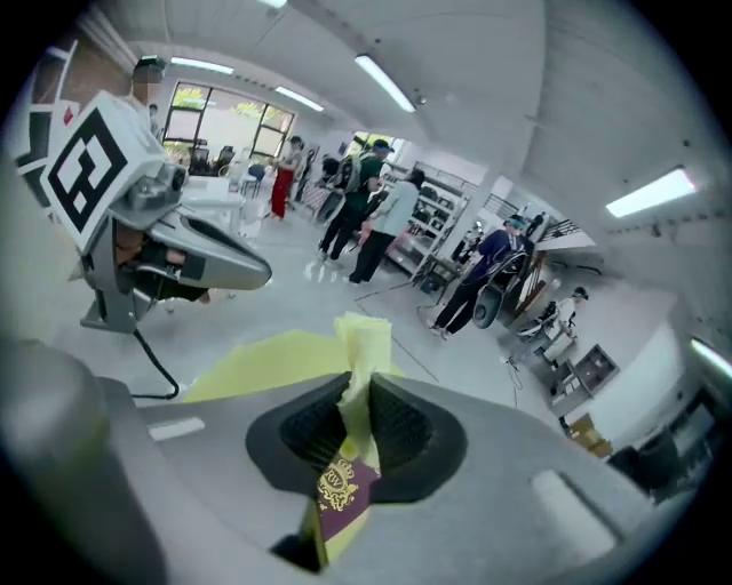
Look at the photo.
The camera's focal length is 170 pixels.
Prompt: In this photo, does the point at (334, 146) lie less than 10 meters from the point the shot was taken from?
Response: Yes.

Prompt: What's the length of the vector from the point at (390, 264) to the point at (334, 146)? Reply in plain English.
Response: The point at (390, 264) and the point at (334, 146) are 437.0 centimeters apart.

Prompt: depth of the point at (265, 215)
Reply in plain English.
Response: From the lens, the point at (265, 215) is about 290.7 centimeters away.

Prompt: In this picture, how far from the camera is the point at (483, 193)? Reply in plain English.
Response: The point at (483, 193) appears at a camera distance of 250.7 centimeters.

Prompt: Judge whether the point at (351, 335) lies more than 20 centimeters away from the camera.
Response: No.

